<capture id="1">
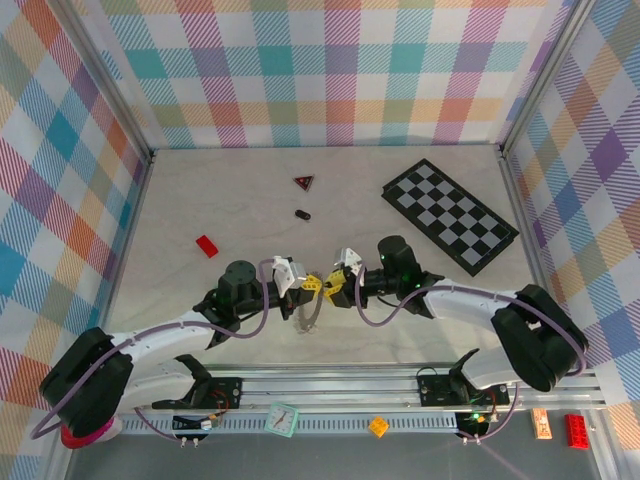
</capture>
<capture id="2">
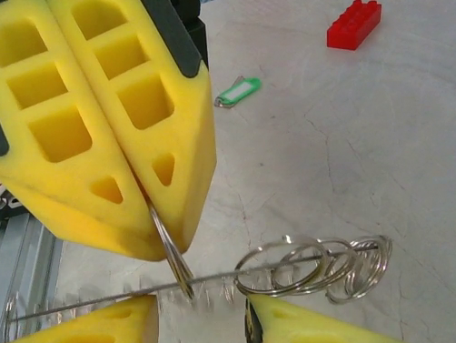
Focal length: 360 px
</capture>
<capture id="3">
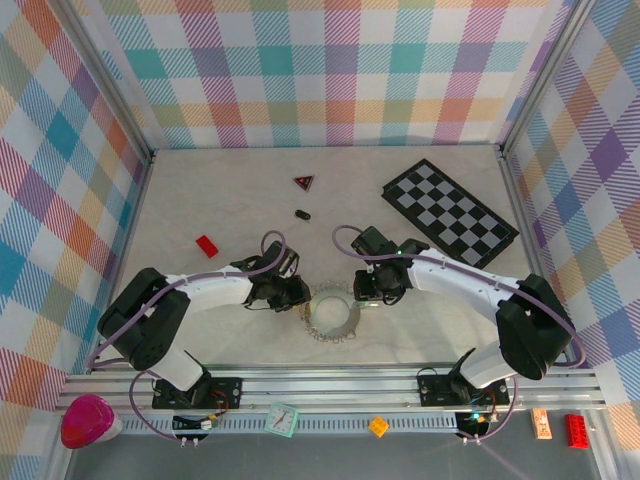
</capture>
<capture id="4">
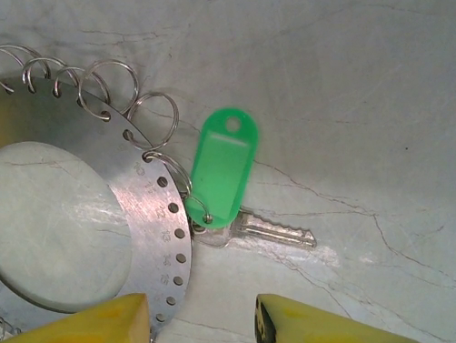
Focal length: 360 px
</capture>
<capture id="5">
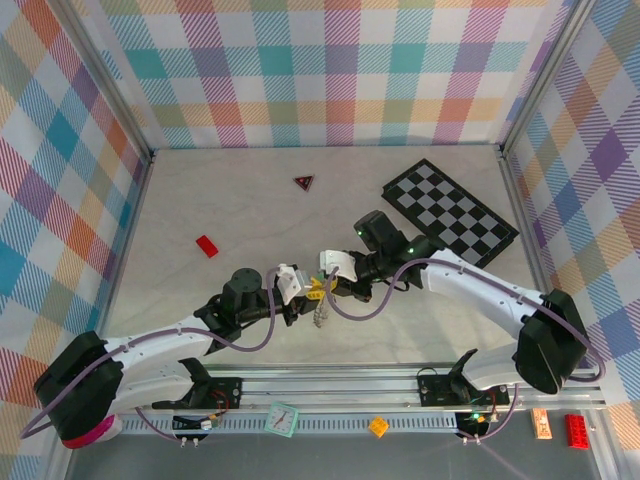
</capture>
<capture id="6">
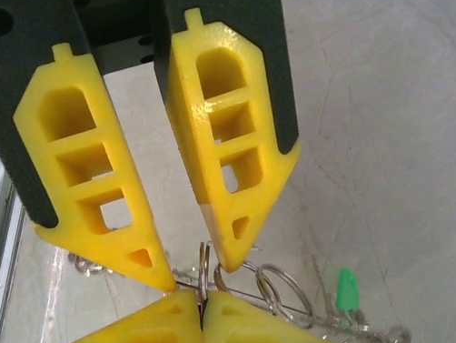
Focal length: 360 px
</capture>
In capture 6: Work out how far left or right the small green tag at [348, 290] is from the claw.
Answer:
10.1 cm to the right
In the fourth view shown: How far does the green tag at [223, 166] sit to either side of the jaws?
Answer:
0.9 cm to the right
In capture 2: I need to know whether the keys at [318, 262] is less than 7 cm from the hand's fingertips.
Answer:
no
